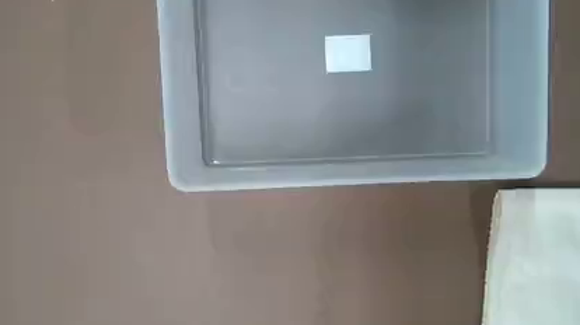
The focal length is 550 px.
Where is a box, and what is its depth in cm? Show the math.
Location: (178, 46)
Edges: (159, 44), (548, 28)
Span in pixels = sqrt((548 - 159)**2 + (44 - 28)**2) = 389 px
Physical span ~ 32.6 cm
Distance from the camera = focal length * physical span / span in pixels = 550 * 32.6 / 389 = 46.1 cm
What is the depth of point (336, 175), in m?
0.482
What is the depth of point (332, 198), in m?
0.571
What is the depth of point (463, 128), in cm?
56.0
